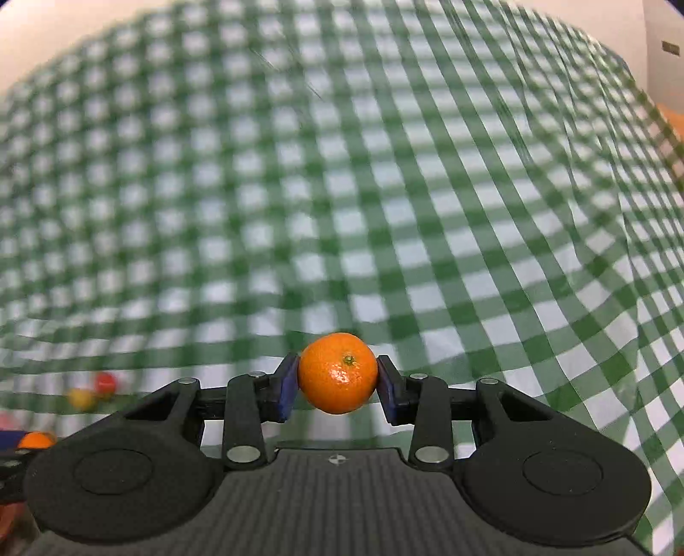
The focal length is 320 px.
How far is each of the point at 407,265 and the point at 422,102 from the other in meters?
0.26

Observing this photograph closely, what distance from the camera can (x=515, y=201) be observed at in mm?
352

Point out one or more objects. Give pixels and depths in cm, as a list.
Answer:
- checked tablecloth (342, 192): 39.1 cm

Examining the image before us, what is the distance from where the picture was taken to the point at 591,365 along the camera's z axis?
0.21 meters

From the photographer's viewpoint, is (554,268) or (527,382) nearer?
(527,382)

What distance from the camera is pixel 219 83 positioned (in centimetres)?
38.7

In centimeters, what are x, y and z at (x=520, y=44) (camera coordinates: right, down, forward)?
(36.0, -48.1, 41.9)

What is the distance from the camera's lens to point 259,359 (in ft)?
0.98

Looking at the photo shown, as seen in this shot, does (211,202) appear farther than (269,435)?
Yes

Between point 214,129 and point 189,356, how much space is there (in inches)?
12.56

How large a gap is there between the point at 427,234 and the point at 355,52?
317 mm

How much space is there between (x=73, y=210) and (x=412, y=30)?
24.84 inches

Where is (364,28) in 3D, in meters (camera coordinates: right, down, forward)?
(0.040, -0.418, 0.393)

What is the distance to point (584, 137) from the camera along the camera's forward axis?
385 mm

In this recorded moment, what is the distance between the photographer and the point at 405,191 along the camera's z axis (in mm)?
380

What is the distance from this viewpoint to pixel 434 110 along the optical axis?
0.40 meters

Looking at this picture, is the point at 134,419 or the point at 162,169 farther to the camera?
the point at 162,169

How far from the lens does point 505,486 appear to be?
0.04m
